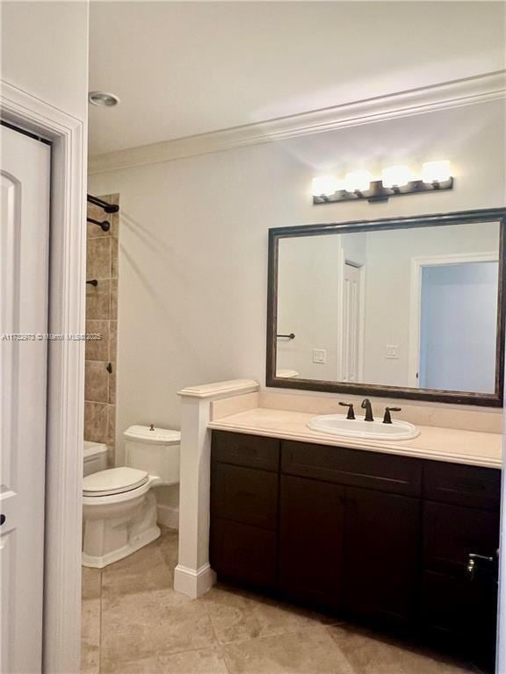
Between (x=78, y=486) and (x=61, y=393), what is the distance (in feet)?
0.99

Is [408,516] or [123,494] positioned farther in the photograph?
[123,494]

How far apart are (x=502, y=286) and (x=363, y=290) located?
69 centimetres

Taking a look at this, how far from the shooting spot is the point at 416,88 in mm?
2359

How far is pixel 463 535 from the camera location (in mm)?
1910

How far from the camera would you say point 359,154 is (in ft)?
8.59

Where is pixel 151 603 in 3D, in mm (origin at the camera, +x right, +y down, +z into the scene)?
(-504, 1326, 2359)

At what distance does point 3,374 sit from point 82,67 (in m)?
0.97

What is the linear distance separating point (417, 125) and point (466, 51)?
1.47ft

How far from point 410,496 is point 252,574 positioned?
36.1 inches

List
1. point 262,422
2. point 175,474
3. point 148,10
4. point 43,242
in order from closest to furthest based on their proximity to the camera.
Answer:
point 43,242
point 148,10
point 262,422
point 175,474

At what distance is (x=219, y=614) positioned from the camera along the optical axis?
2275 mm

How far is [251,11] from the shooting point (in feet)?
5.90

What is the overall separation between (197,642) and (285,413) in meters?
1.19

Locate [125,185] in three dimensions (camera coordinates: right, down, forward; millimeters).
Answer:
(-917, -1087, 3404)

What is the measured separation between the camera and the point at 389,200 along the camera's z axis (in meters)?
2.55

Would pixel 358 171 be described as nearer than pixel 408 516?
No

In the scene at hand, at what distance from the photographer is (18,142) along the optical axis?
1335 mm

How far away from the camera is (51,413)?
4.72 feet

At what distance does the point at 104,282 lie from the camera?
3504 mm

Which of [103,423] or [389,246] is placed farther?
[103,423]

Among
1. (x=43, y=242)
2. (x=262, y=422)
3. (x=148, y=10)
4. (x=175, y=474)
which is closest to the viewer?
(x=43, y=242)

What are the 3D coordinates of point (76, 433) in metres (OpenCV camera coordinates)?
(-0.55, 0.30, 1.47)
